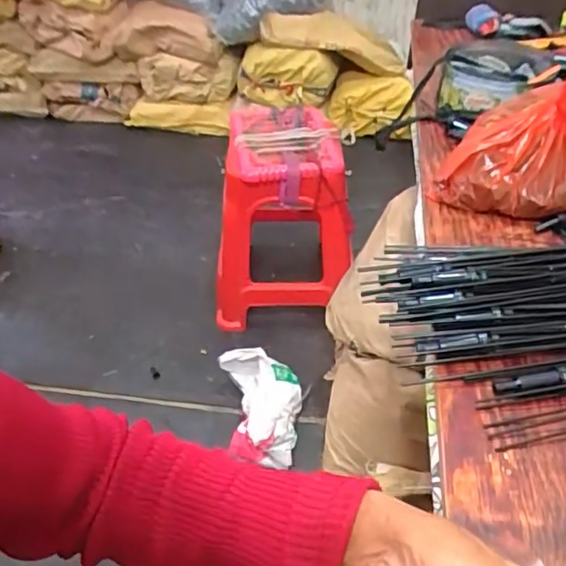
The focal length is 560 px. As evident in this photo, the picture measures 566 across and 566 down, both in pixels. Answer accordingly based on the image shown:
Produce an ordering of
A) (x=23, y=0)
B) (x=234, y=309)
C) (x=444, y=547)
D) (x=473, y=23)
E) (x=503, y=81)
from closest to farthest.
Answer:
1. (x=444, y=547)
2. (x=503, y=81)
3. (x=473, y=23)
4. (x=234, y=309)
5. (x=23, y=0)

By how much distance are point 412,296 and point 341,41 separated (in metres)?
2.001

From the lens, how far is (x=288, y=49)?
2.310 meters

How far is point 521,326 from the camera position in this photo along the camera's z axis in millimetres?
547

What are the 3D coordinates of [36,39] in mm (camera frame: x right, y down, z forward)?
(-1030, -1016, 2381)

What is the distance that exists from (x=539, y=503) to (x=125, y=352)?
1368 millimetres

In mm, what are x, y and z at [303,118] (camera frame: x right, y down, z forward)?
(55, -442, 1519)

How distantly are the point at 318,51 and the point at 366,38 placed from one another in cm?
28.0

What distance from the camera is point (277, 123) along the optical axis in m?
1.538

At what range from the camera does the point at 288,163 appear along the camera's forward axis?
53.42 inches

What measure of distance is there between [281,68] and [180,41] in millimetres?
423

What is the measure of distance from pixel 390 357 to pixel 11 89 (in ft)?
7.387

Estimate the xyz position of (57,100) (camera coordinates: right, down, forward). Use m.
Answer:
(-1.004, -0.813, 2.538)

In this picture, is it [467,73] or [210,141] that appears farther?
[210,141]

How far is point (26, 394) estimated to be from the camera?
1.042 feet

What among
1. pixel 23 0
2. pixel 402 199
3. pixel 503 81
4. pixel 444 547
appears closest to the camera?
pixel 444 547

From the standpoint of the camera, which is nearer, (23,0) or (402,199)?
(402,199)

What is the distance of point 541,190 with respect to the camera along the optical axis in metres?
0.710

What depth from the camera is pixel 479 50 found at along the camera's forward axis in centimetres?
105.4

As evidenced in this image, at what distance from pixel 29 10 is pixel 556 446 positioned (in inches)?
100.54

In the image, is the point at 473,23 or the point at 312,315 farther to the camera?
the point at 312,315

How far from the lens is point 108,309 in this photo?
5.778 feet

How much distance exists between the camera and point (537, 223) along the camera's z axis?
714 millimetres
